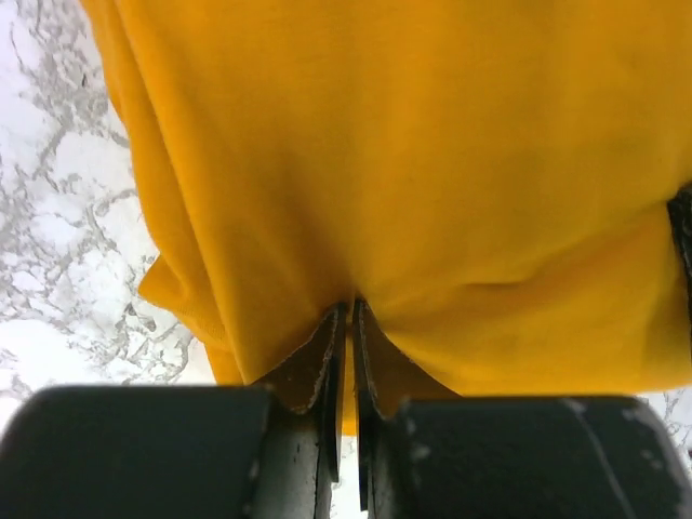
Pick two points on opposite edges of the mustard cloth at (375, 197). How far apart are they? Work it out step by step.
Actual size: about 17.3 cm
Edge pixels: (140, 197), (671, 197)
Size in pixels = 671 - 140 = 531 px
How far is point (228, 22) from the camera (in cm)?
10.7
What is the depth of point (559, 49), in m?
0.119
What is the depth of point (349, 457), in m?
0.191
